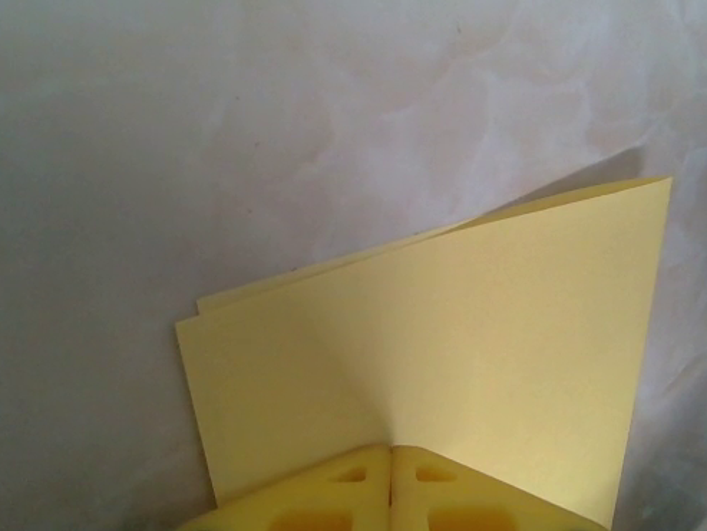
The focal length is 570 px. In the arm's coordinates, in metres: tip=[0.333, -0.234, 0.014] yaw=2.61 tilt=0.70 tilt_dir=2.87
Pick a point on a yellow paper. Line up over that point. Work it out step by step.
Yellow paper: pixel (478, 342)
Going straight down, the gripper lands at: (386, 472)
Gap right in the picture ≈ 0.019 m
Gap up in the picture ≈ 0.019 m
Picture right, in the arm's axes = (cos(yaw), sin(yaw)) = (cos(2.61), sin(2.61)) = (-0.862, 0.507)
Picture up, in the arm's axes = (-sin(yaw), cos(yaw)) = (-0.507, -0.862)
Move = gap right * picture right + gap up * picture up = 0.019 * (-0.862, 0.507) + 0.019 * (-0.507, -0.862) = (-0.026, -0.007) m
New position = tip + move = (0.333, -0.234) + (-0.026, -0.007) = (0.307, -0.241) m
Distance to move = sqrt((-0.026)^2 + (-0.007)^2) = 0.027 m
Already lined up (within 0.02 m)? 0.027 >= 0.02, so no
